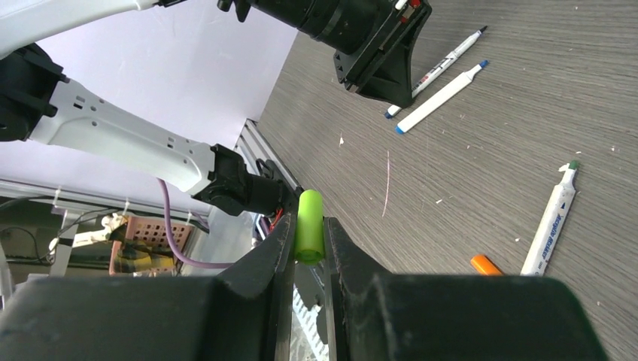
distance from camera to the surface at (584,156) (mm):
227
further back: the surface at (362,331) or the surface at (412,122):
surface at (412,122)
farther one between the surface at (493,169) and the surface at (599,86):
surface at (493,169)
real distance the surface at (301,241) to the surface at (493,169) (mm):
222
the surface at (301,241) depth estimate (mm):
126
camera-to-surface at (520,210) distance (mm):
253
